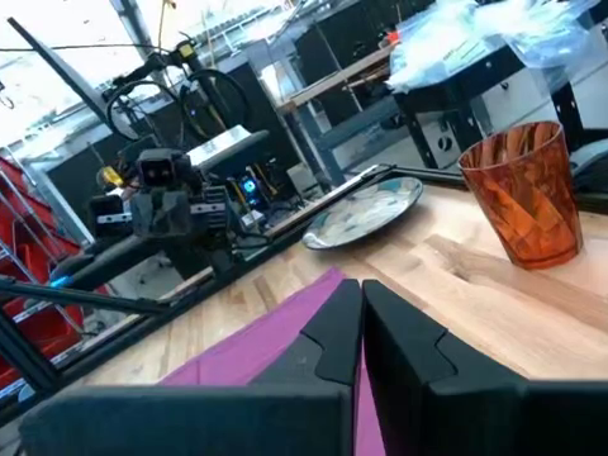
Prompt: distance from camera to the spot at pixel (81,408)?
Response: 1.4 inches.

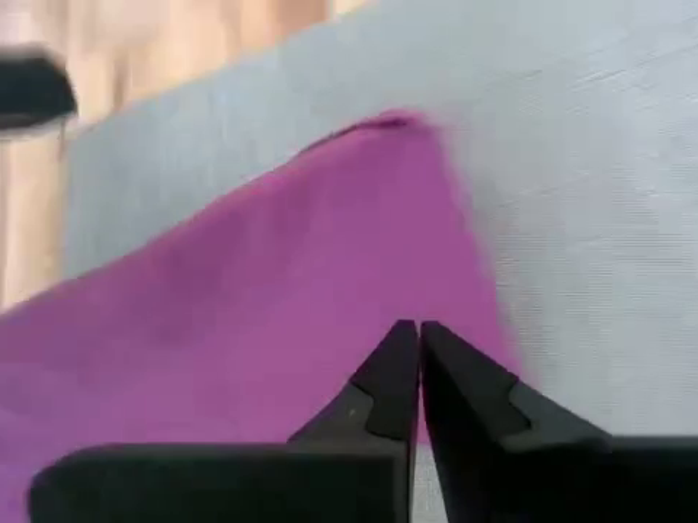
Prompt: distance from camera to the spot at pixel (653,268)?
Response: 6.8 inches.

